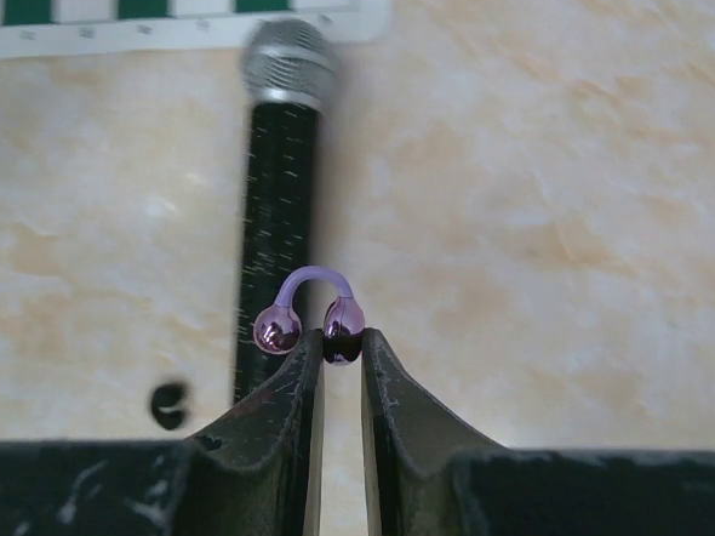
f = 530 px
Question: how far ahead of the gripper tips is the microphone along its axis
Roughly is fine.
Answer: 16 cm along the approach axis.

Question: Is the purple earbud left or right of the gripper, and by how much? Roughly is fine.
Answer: About 2 cm to the left.

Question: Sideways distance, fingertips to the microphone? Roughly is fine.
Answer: About 3 cm to the left.

